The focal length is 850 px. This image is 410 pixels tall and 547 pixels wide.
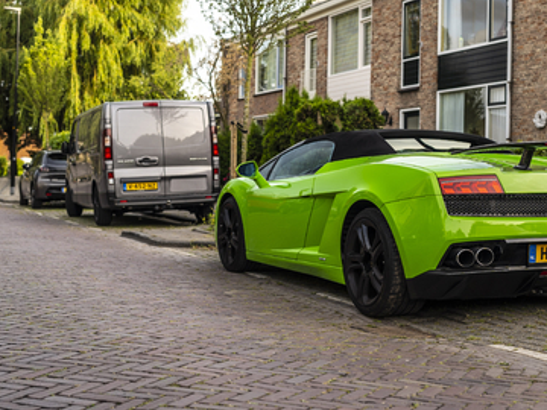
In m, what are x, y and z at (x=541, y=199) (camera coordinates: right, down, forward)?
(1.82, -0.03, 5.64)

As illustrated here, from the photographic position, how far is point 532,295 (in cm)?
706

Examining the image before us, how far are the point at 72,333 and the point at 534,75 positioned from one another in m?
13.9

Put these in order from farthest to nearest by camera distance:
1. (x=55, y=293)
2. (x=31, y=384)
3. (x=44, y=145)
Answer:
(x=44, y=145) → (x=55, y=293) → (x=31, y=384)

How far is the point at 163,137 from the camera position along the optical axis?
49.8ft

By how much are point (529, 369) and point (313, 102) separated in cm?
1309

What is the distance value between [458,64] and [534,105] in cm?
301

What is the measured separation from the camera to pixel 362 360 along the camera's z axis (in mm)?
4769

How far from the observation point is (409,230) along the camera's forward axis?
5585mm

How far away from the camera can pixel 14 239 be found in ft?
42.2

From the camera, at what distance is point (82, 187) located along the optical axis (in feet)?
56.3

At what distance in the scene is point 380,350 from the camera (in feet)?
16.6

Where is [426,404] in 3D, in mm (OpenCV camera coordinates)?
(698, 913, 3864)

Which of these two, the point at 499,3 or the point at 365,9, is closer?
the point at 499,3

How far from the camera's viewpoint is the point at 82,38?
1276 inches

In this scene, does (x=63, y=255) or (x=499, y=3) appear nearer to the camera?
(x=63, y=255)

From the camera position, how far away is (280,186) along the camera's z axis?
25.2ft

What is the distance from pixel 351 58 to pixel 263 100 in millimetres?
6331

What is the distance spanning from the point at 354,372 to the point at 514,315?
222cm

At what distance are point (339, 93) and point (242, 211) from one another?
689 inches

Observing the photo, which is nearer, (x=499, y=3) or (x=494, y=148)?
(x=494, y=148)

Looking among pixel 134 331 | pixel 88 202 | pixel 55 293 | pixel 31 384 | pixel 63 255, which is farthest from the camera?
pixel 88 202

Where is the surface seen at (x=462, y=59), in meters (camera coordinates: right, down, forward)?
(4.45, -3.42, 19.64)
